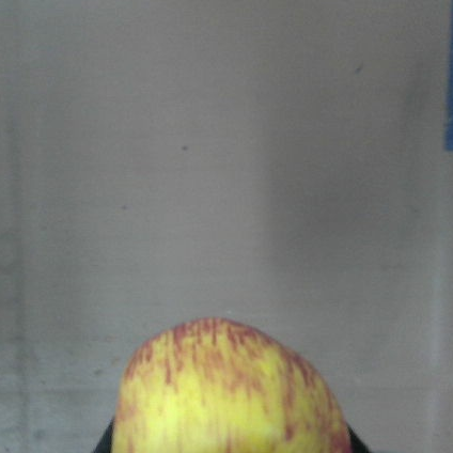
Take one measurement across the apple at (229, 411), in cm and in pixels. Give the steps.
Real span ≈ 5.4 cm
Edges: (116, 411), (340, 411)
Span in pixels = 340 - 116 = 224 px
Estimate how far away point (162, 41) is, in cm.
27.6
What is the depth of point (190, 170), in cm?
28.2
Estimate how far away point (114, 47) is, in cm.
27.6
